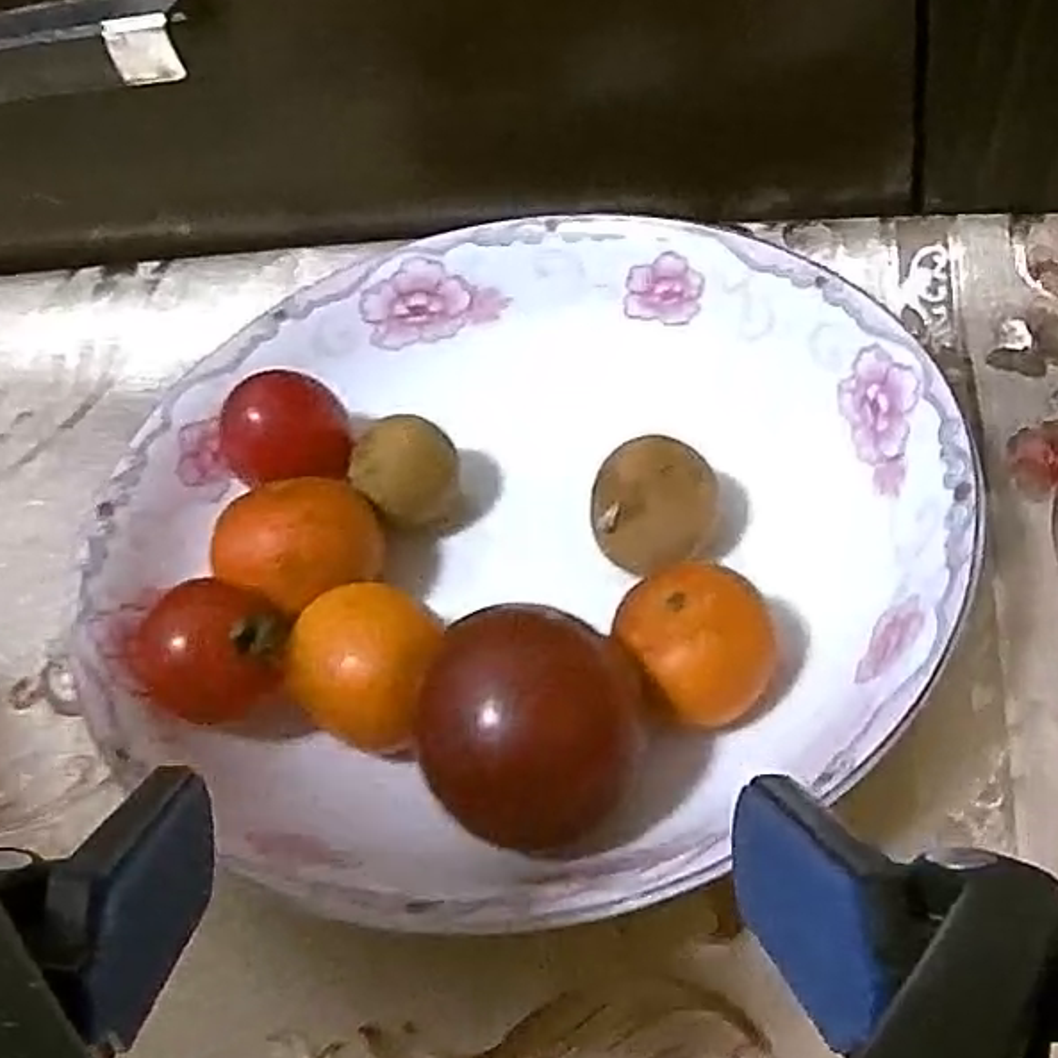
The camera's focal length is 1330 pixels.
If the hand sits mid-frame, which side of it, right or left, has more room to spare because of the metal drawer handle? right
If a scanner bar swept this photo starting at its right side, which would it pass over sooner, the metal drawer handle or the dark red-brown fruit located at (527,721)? the dark red-brown fruit
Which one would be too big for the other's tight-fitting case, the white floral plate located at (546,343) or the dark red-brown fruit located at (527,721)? the white floral plate
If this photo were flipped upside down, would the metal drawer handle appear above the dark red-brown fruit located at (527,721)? no
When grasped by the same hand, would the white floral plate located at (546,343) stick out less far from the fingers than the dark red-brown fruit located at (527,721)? no
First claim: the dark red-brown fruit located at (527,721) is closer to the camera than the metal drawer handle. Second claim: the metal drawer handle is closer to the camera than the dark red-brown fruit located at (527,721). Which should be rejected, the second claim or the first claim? the second claim
